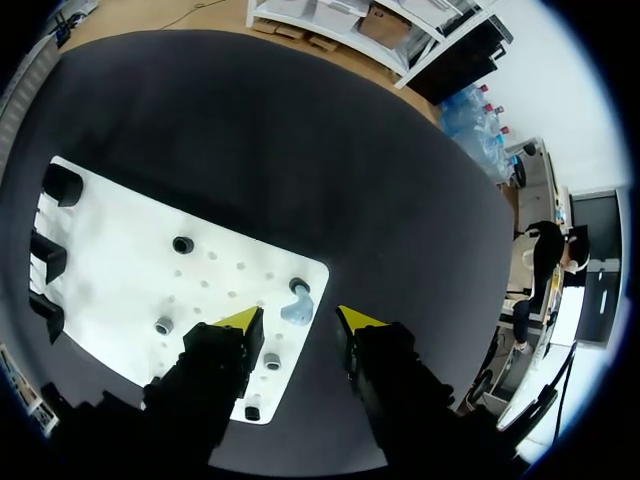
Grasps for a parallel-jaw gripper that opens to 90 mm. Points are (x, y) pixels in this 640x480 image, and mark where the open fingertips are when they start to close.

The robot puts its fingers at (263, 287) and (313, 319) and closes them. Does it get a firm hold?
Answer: Yes

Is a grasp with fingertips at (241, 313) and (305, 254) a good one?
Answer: No

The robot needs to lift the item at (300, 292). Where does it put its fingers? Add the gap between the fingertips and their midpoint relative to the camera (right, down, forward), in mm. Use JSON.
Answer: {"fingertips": [[273, 278], [315, 314]], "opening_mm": 38, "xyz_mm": [-8, 42, 132]}

